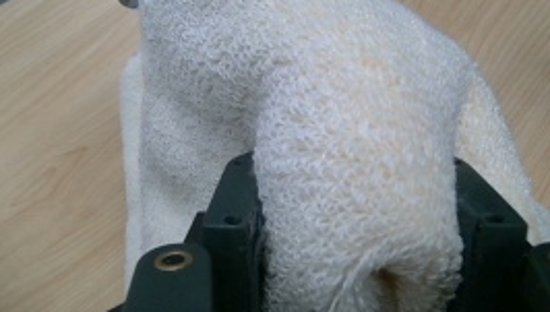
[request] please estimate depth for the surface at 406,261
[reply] Approx. 0.075 meters.
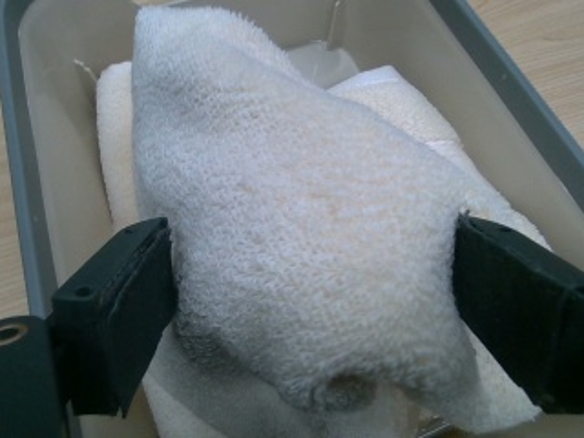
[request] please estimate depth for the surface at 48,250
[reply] Approx. 0.129 meters.
